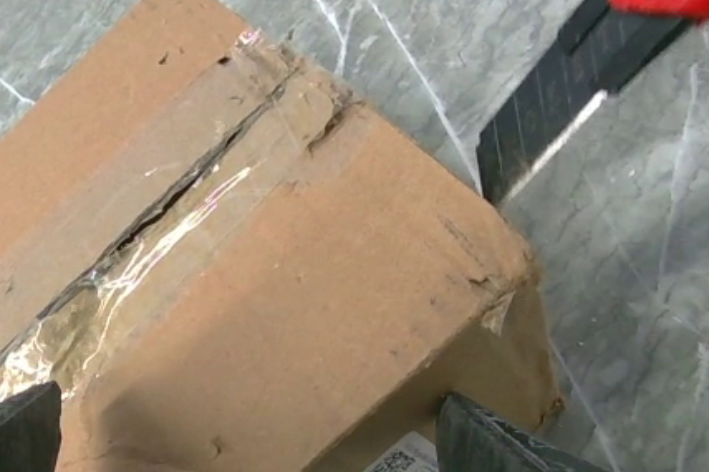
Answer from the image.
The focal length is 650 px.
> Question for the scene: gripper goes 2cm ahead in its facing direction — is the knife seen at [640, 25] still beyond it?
Yes
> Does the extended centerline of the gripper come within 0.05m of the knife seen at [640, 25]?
No
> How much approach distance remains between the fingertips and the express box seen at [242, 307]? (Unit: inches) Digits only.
0.7
